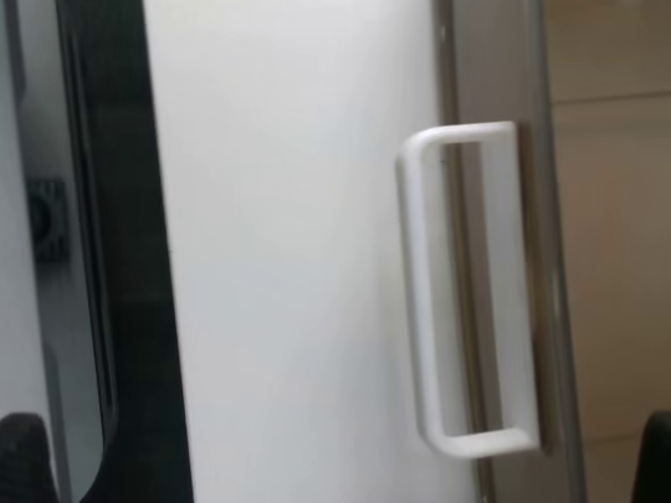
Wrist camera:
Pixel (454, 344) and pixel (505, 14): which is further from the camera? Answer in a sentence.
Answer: From the camera's viewpoint, the farther of pixel (454, 344) and pixel (505, 14) is pixel (454, 344).
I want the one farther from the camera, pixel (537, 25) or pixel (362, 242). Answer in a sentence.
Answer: Measured from the camera, the farther of pixel (537, 25) and pixel (362, 242) is pixel (362, 242).
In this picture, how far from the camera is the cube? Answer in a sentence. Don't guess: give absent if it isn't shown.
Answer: absent
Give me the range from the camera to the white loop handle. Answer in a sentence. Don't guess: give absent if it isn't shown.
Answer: In this image, the depth of the white loop handle is roughly 28.0 centimetres.
